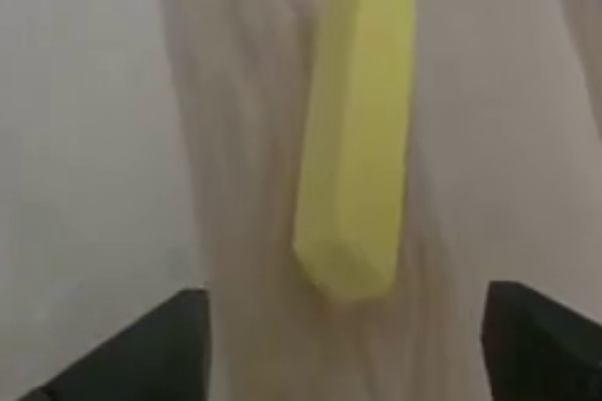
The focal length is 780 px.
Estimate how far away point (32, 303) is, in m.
0.12
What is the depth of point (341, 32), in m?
0.14
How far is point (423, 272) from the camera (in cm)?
14.7
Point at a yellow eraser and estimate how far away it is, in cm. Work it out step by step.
Pixel: (346, 231)
Edges: (307, 120), (405, 131)
Span in the image = √((405 - 307)² + (131 - 120)²) = 99 px
Actual span ≈ 1.8 cm
Distance = focal length × actual span / span in the image = 780 × 1.8 / 99 = 14.2 cm
